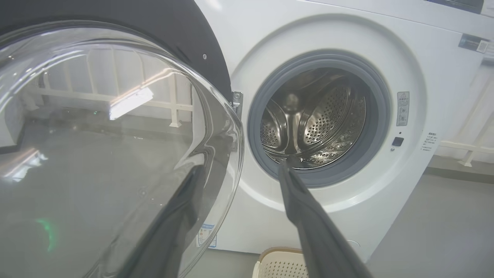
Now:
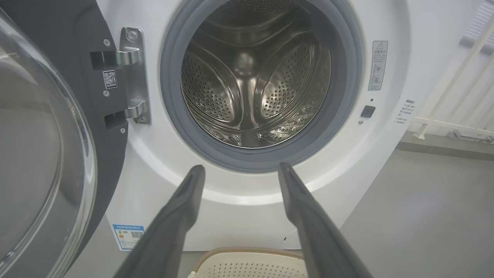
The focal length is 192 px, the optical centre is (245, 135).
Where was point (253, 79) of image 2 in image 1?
[298, 114]
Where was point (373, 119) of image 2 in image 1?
[403, 147]
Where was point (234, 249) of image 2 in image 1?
[290, 250]
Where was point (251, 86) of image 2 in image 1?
[296, 119]
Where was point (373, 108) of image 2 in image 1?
[402, 139]
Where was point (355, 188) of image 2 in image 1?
[392, 206]
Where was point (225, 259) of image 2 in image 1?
[282, 258]
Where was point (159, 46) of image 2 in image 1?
[251, 101]
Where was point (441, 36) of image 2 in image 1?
[451, 86]
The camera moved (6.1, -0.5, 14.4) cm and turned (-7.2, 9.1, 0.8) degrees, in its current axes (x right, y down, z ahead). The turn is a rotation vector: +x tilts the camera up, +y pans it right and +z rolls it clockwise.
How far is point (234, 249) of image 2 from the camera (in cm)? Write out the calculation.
Match in image 1: (290, 250)
Lens distortion: small
Without the rotation = (290, 250) rotated by (7.2, -9.1, -0.8) degrees = (258, 217)
Parallax in y = 217 - 249 = -32 px
Pixels from centre = 217 - 135 = 82 px
Depth = (focal length · move down - pixels from centre · move ahead) / parallax = (192 · (-0.5) - 82 · 14.4) / (-32) = (-96 - 1180.8) / (-32) = -1276.8 / (-32) = 39.9 cm
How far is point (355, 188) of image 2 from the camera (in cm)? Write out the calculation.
Match in image 1: (392, 206)
Lens distortion: small
Without the rotation = (392, 206) rotated by (7.2, -9.1, -0.8) degrees = (345, 173)
Parallax in y = 173 - 188 = -15 px
Pixels from centre = 173 - 135 = 38 px
Depth = (focal length · move down - pixels from centre · move ahead) / parallax = (192 · (-0.5) - 38 · 14.4) / (-15) = (-96 - 547.2) / (-15) = -643.2 / (-15) = 42.9 cm
